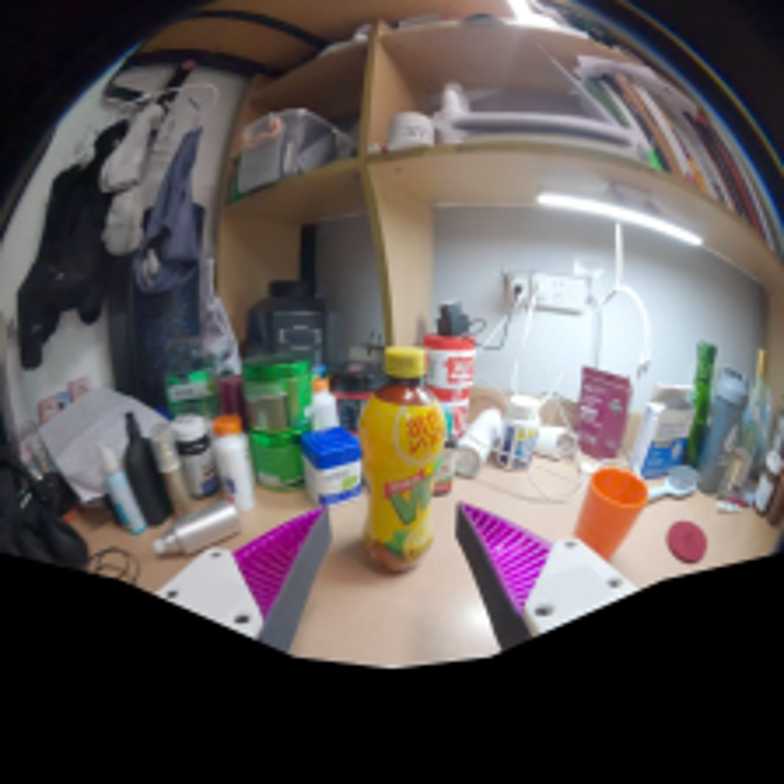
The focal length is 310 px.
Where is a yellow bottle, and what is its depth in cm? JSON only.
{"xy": [404, 460], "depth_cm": 21.9}
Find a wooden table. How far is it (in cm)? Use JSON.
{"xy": [386, 603], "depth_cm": 22.5}
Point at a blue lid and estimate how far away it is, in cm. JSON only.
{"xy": [330, 446], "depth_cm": 34.9}
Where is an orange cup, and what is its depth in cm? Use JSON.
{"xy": [617, 512], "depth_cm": 20.7}
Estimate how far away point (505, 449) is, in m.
0.452
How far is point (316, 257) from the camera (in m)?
0.824
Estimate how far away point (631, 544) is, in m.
0.249
